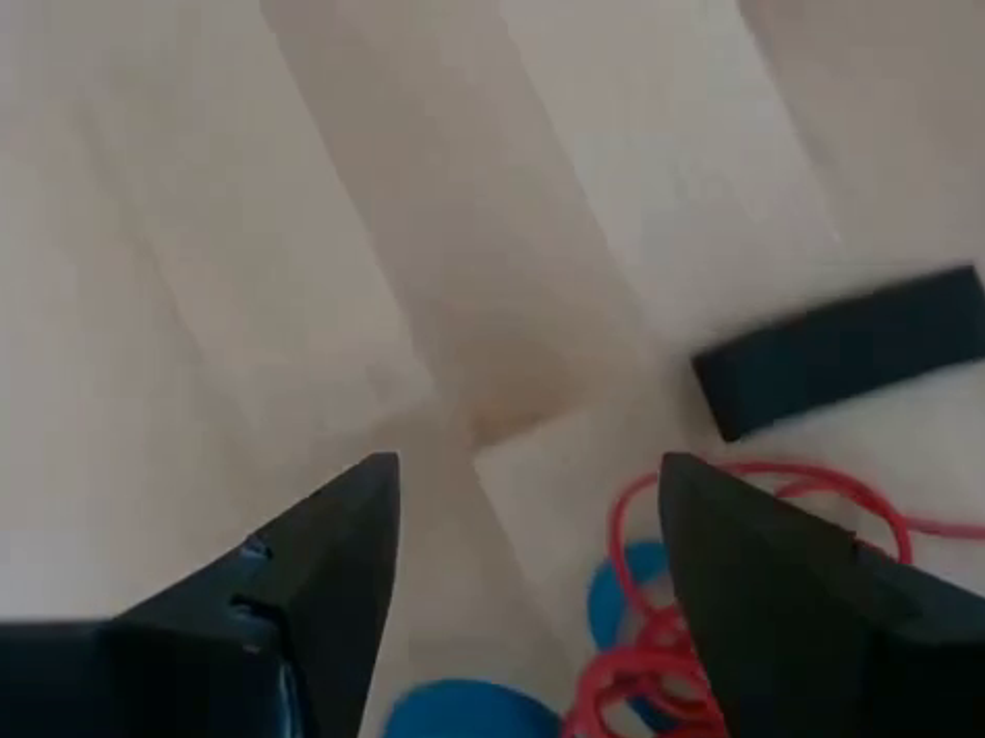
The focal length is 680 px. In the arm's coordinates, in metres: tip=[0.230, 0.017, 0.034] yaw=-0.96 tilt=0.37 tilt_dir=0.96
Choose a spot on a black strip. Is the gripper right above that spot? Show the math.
Black strip: pixel (878, 338)
Going straight down, the gripper lands at: (545, 450)
Error right in the image ≈ 0.069 m
Error up in the image ≈ 0.025 m
Image right, in the arm's axes = (cos(yaw), sin(yaw)) = (cos(-0.96), sin(-0.96)) = (0.574, -0.819)
Image up, in the arm's axes = (-sin(yaw), cos(yaw)) = (0.819, 0.574)
Move = error right × image right + error up × image up = 0.069 × (0.574, -0.819) + 0.025 × (0.819, 0.574) = (0.060, -0.042) m
Target = tip + move = (0.230, 0.017) + (0.060, -0.042) = (0.290, -0.025) m
Distance to move = √(0.060² + (-0.042)²) = 0.073 m
Lined up (within 0.02 m)? 0.073 ≥ 0.02, so no
